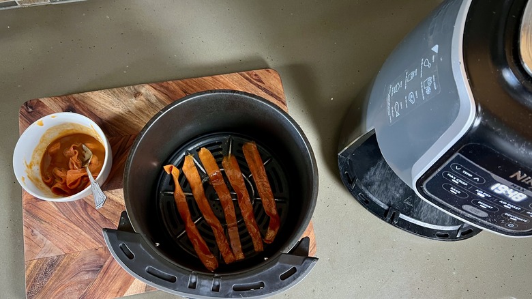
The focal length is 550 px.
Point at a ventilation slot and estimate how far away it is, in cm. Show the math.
Location: (248, 287)
Opposite edges: (232, 288), (264, 285)
Size in pixels = √((264 − 232)² + (288 − 285)²) = 32 px
Real size ≈ 3.3 cm
Depth = focal length × real size / size in pixels = 550 × 3.3 / 32 = 56.7 cm
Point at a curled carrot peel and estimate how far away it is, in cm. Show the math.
Location: (224, 199)
Opposite edges: (203, 147), (243, 258)
Size in pixels = √((243 − 203)² + (258 − 147)²) = 118 px
Real size ≈ 15.3 cm
Depth = focal length × real size / size in pixels = 550 × 15.3 / 118 = 71.3 cm
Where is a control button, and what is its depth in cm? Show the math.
Location: (467, 173)
Opposite edges: (451, 164), (484, 182)
Size in pixels = √((484 − 451)² + (182 − 164)²) = 38 px
Real size ≈ 3.5 cm
Depth = focal length × real size / size in pixels = 550 × 3.5 / 38 = 50.7 cm
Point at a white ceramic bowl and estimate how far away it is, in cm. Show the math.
Location: (39, 145)
Opposite edges: (16, 176), (97, 125)
Size in pixels = √((97 − 16)² + (176 − 125)²) = 96 px
Real size ≈ 12.0 cm
Depth = focal length × real size / size in pixels = 550 × 12.0 / 96 = 68.8 cm
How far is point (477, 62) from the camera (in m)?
0.480
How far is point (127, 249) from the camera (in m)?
0.570
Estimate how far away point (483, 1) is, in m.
0.494
